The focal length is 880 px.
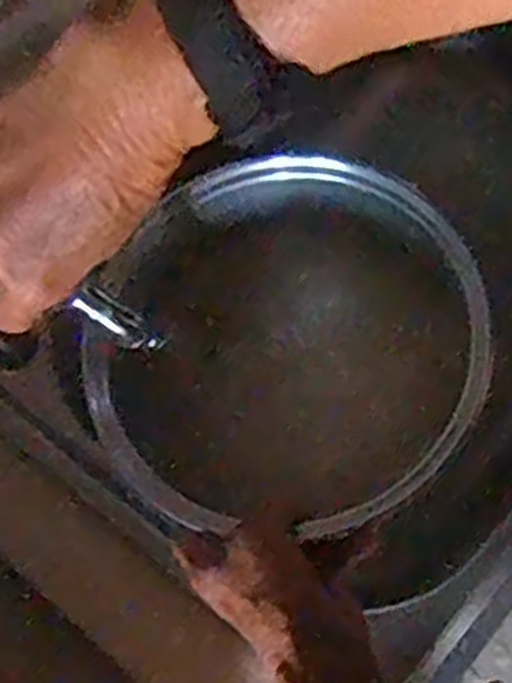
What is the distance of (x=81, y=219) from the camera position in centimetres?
32.5

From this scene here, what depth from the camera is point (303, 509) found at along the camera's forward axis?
0.500 m

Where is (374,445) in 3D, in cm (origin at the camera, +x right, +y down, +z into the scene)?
(6.9, 6.1, 51.0)

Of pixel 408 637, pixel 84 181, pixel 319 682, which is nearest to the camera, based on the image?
pixel 84 181

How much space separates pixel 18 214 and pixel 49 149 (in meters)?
0.027

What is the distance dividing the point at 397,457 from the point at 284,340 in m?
0.095

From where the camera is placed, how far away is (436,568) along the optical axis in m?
0.502

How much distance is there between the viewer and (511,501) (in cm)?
51.1

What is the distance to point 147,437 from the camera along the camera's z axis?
489 mm

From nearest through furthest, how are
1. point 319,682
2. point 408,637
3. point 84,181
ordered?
point 84,181 → point 319,682 → point 408,637

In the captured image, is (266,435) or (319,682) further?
(266,435)

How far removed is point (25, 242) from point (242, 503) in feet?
0.727

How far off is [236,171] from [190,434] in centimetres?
14.6

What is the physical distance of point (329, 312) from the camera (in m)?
0.513

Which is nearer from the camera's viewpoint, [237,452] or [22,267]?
[22,267]

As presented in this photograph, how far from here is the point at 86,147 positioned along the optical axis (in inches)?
12.29

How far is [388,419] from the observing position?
20.17 inches

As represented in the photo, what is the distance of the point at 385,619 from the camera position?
490 mm

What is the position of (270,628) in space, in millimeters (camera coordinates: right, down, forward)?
(6, 126, 379)

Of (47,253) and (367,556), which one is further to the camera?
(367,556)

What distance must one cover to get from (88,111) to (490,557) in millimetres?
342

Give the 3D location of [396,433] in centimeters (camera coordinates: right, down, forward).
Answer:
(8.2, 5.4, 51.1)

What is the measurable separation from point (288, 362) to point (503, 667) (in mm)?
214
